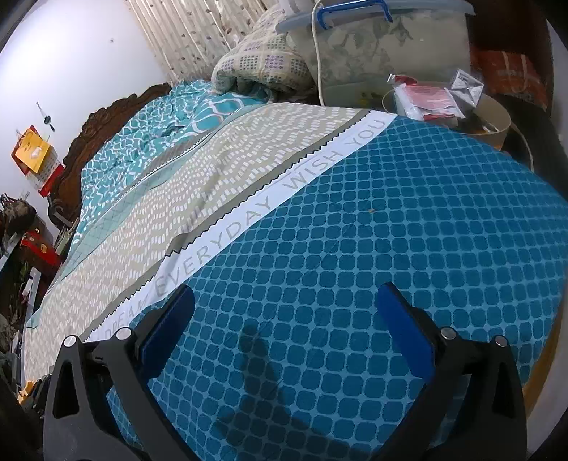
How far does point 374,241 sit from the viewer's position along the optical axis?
14.1 centimetres

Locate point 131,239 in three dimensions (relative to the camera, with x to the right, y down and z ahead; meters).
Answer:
(-0.257, 0.016, 0.312)

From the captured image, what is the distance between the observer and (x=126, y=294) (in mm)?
215

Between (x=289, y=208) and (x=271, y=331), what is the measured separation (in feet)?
0.349

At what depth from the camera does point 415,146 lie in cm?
18.1

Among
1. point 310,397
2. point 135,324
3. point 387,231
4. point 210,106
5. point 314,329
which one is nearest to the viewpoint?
point 310,397

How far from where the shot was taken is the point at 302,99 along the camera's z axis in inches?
23.86

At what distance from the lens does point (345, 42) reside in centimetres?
34.4

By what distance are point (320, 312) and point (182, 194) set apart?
0.288 meters

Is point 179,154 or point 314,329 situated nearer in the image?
point 314,329

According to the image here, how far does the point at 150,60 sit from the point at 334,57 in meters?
2.436

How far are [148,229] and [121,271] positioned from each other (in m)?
0.079

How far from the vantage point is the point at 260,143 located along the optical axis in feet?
1.049

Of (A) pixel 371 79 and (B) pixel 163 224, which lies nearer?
(B) pixel 163 224

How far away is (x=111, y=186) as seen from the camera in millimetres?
898

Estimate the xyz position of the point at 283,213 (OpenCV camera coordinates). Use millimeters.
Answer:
(-1, -15, 195)

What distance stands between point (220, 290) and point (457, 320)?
163 millimetres

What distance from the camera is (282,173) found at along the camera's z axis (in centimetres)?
23.7

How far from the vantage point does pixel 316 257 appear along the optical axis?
152 mm

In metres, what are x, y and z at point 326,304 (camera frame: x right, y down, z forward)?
(0.025, 0.045, 0.128)

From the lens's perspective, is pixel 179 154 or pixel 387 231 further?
pixel 179 154

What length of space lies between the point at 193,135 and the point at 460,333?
700 mm

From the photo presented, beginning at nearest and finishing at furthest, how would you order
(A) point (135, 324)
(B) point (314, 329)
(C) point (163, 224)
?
1. (B) point (314, 329)
2. (A) point (135, 324)
3. (C) point (163, 224)
